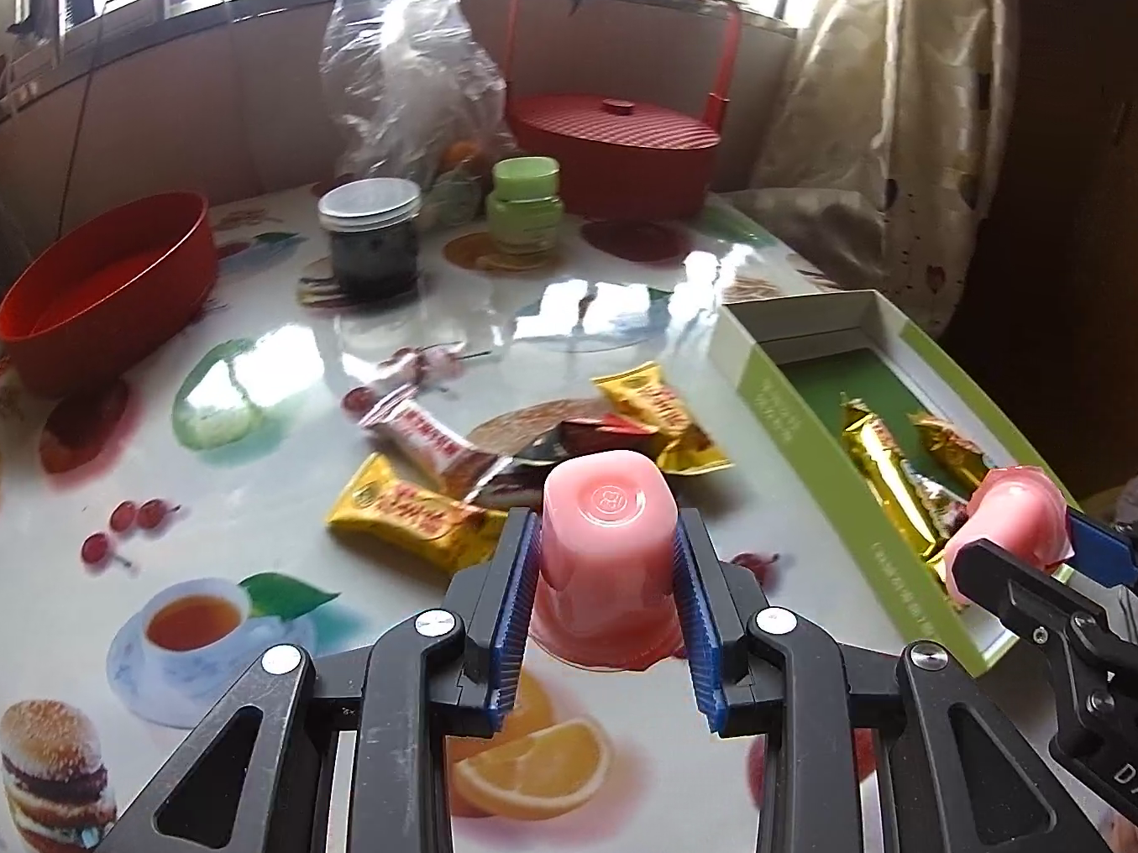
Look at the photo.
To get to the white lid @ <371, 202> in this view, which way must the yellow snack packet @ <637, 392> slide, left or right?
Left

For the pink plastic jelly cup @ <604, 608> to reach the yellow snack packet @ <637, 392>, which depth direction relative to the camera is needed: farther or closer?
Farther

Okay, so there's the white lid @ <371, 202>. Is the pink plastic jelly cup @ <604, 608> farther from the camera than that, or closer?
Closer

Horizontally in the photo, is the path from the white lid @ <371, 202> to the pink plastic jelly cup @ <604, 608> to the right or to the left?
Right

